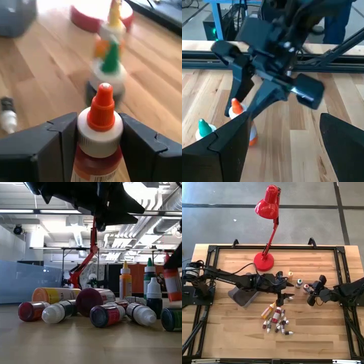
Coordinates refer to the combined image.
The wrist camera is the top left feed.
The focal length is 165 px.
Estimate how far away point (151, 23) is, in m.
0.395
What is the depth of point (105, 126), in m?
0.084
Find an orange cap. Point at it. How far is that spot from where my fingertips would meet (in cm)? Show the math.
Where the fingertips would meet: pixel (99, 119), depth: about 10.9 cm
Orange cap: pixel (101, 113), depth: about 8.2 cm
Forward = object depth - fingertip depth = 8.2 - 10.9 = -2.7 cm
Right of the fingertips: about -0.2 cm
Down from the fingertips: about -0.7 cm
Straight-line distance = sqrt(forward^2 + right^2 + down^2) = sqrt((-2.7)^2 + (-0.2)^2 + (-0.7)^2) = 2.8 cm
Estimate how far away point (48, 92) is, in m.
0.234
